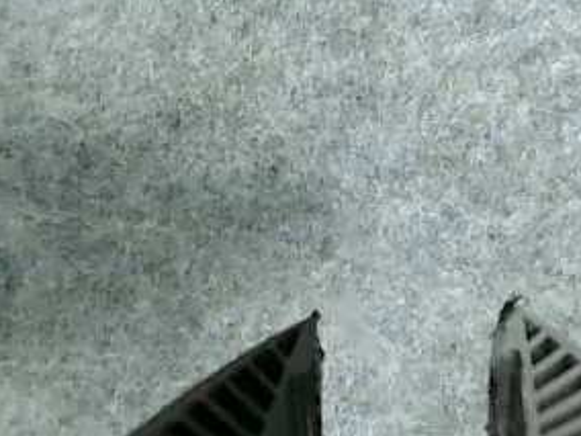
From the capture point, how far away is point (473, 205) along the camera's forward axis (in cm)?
16.7

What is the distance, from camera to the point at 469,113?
0.167 m

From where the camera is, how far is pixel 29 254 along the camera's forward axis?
0.184 metres

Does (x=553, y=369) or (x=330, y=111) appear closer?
(x=553, y=369)

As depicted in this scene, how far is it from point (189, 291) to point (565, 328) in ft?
0.230

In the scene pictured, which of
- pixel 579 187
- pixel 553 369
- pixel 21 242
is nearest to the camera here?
pixel 553 369

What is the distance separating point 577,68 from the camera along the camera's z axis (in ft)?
0.537

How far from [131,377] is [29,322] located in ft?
0.075

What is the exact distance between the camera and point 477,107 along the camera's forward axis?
0.167 m

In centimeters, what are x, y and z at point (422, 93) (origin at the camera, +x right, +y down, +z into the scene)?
(2.4, -2.3, 16.9)

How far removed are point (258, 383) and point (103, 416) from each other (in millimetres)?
69

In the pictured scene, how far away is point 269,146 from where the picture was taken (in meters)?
0.175

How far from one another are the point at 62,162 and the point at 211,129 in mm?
30

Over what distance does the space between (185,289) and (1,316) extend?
0.037m

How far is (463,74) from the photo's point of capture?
0.168 m

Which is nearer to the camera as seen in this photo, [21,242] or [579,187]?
[579,187]

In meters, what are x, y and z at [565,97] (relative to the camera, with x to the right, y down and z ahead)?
(0.050, -0.022, 0.164)

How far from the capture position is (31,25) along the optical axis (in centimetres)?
18.5

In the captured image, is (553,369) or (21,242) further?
(21,242)

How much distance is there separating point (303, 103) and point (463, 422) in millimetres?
66

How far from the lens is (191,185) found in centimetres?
17.8

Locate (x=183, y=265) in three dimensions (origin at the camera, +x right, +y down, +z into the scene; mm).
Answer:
(-20, 9, 177)

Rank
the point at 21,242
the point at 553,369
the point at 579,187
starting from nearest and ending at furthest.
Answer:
the point at 553,369 < the point at 579,187 < the point at 21,242
